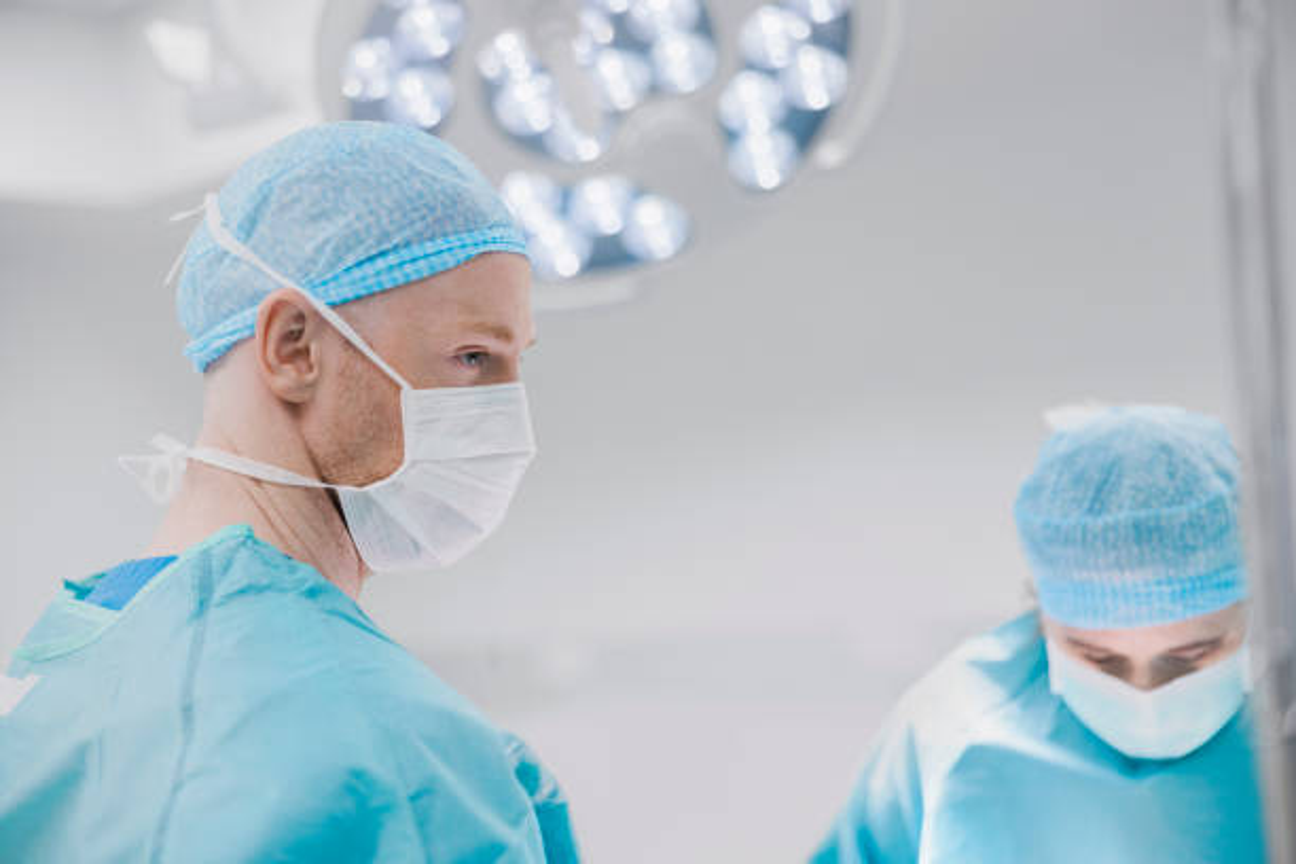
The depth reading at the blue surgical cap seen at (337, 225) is 1108 mm.
